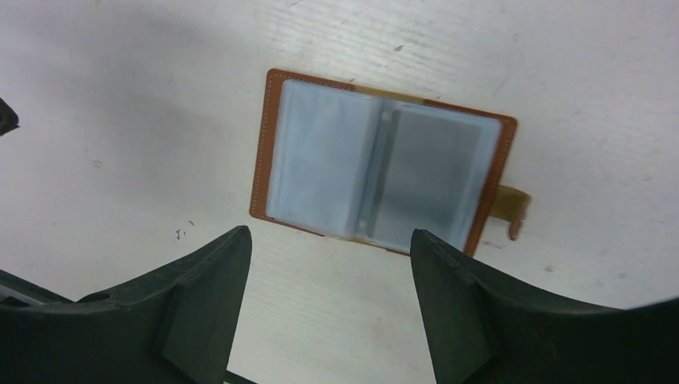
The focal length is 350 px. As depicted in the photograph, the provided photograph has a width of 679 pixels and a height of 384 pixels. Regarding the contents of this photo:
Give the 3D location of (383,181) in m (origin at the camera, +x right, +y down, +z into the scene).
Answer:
(0.030, -0.007, 0.222)

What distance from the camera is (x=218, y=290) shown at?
0.106 meters

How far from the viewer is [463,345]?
0.089 m

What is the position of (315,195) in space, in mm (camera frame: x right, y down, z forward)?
(-14, 3, 234)

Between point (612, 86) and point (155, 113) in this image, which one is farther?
point (155, 113)

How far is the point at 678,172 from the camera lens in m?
0.201

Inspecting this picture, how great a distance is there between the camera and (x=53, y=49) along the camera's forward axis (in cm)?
24.9

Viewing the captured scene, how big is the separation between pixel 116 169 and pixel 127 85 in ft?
0.216

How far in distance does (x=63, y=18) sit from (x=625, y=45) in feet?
1.175

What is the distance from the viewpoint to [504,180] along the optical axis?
0.718 ft

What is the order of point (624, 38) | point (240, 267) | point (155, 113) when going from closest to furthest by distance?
1. point (240, 267)
2. point (624, 38)
3. point (155, 113)

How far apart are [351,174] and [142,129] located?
0.521ft

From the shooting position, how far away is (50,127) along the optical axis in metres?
0.268

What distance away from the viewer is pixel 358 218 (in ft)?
0.760

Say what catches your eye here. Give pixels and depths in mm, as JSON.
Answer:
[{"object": "darker pocket", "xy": [436, 179], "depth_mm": 216}]

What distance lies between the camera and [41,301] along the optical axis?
12.52 inches

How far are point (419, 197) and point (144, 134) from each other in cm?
20.3

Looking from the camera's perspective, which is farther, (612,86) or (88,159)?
(88,159)
